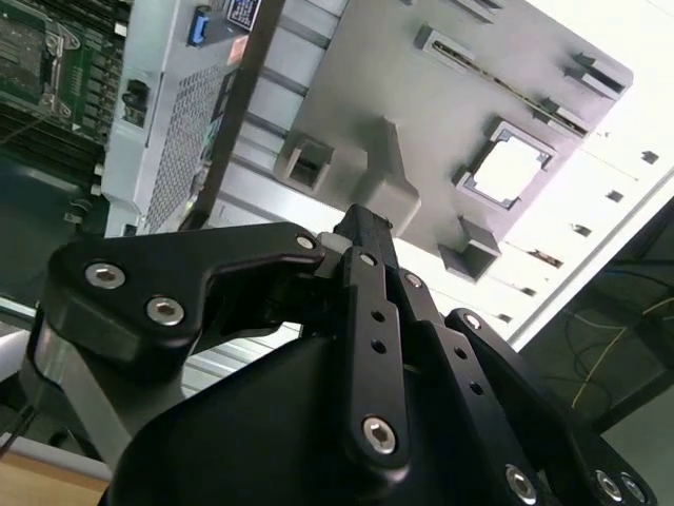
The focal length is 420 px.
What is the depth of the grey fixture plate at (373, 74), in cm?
34.8
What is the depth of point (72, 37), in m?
0.31
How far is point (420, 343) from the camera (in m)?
0.10
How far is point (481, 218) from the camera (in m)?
0.38
